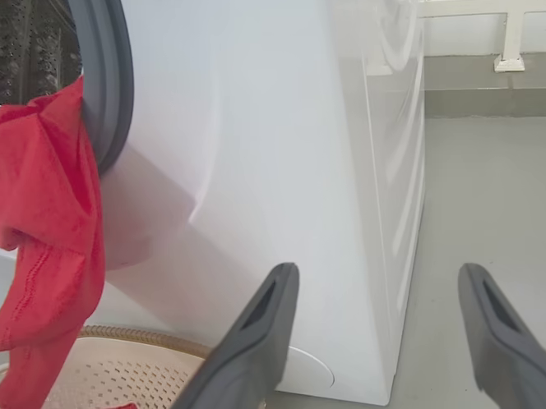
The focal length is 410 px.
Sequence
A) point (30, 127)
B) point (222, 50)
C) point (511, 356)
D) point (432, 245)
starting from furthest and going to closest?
point (432, 245) → point (30, 127) → point (222, 50) → point (511, 356)

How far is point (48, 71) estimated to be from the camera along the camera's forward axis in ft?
2.180

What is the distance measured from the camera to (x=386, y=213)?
1.131 ft

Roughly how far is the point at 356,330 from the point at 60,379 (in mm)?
360

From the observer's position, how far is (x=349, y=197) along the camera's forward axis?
261mm

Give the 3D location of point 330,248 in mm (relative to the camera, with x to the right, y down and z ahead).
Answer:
(42, 32, 296)

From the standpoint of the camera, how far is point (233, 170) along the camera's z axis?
28.4 cm

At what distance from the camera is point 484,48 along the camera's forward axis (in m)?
1.100

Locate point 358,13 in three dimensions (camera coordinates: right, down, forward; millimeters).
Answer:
(49, -111, 238)

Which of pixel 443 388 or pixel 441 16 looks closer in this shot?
pixel 443 388

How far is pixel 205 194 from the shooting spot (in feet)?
1.020

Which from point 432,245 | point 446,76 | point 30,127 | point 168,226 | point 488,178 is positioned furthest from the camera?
point 446,76

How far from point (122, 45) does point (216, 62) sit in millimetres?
73

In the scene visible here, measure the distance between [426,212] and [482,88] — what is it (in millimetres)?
448

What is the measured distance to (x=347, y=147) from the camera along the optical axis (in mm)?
242

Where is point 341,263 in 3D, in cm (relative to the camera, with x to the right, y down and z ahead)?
(5.1, 4.4, 30.1)

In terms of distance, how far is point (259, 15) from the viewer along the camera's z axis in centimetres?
21.5

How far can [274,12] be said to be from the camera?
0.691 ft

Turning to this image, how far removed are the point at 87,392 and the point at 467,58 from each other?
3.929 ft

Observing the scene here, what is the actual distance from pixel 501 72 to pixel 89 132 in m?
1.034

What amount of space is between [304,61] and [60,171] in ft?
0.590

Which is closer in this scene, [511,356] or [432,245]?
[511,356]

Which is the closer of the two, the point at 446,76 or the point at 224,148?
the point at 224,148
